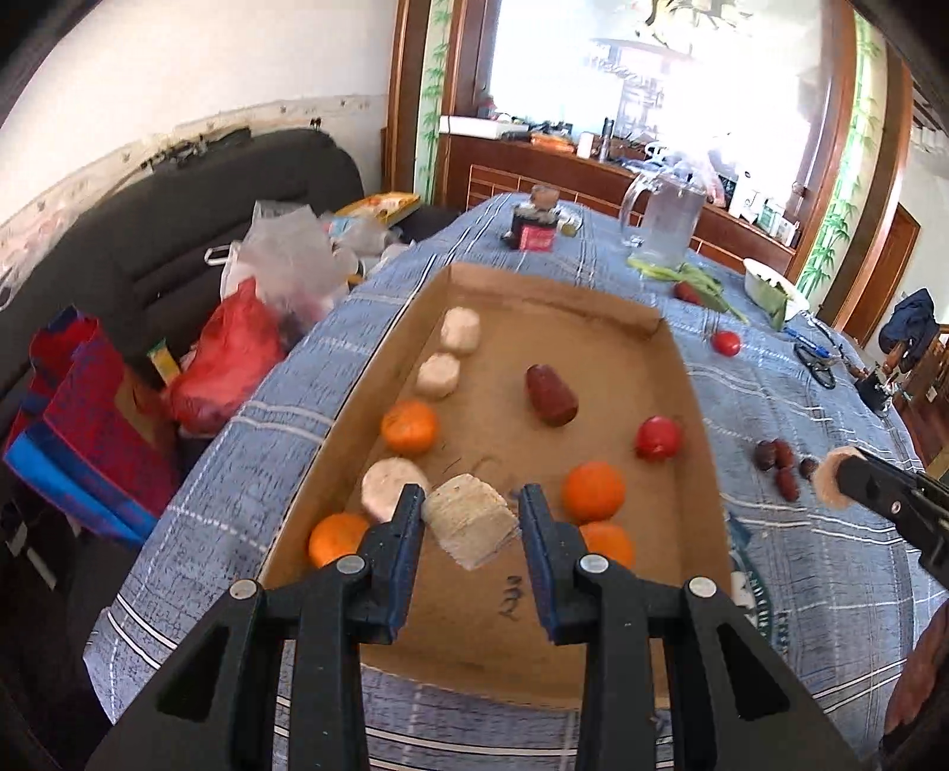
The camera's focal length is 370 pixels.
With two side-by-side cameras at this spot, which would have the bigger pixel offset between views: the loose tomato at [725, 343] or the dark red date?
the dark red date

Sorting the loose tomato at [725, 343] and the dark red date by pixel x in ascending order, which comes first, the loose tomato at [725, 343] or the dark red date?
the dark red date

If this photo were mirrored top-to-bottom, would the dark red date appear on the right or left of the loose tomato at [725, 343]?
left

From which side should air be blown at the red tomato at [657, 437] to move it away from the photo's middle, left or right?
left

